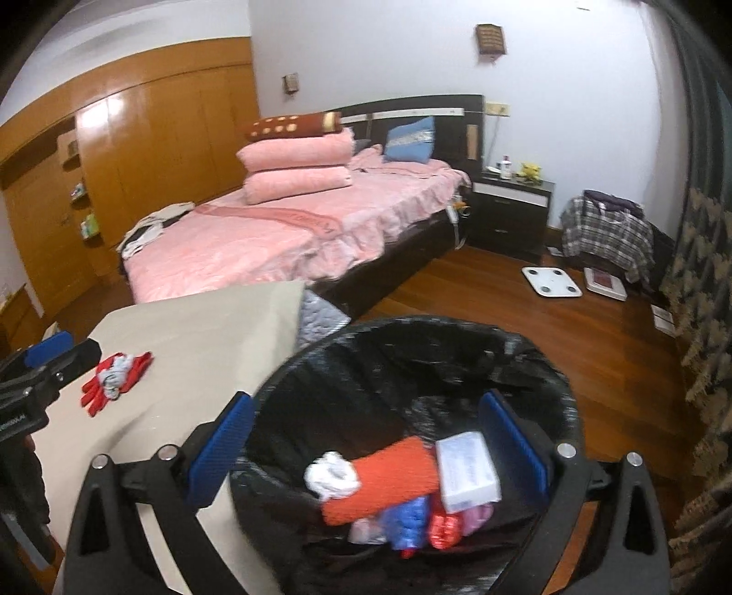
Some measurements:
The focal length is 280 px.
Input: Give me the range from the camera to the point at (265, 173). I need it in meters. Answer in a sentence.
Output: The point at (265, 173) lies at roughly 1.295 m from the camera.
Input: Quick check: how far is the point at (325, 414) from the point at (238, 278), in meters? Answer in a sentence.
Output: The estimated distance from the point at (238, 278) to the point at (325, 414) is 0.576 m.
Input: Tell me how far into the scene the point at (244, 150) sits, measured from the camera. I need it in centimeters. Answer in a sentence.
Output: The camera sees the point at (244, 150) at a depth of 121.1 cm.
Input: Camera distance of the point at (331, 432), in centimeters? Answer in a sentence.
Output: From the lens, the point at (331, 432) is about 32.3 cm away.
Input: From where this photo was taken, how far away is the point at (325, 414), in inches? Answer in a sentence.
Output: The range from the camera to the point at (325, 414) is 12.8 in.
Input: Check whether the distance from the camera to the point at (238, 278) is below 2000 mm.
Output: yes
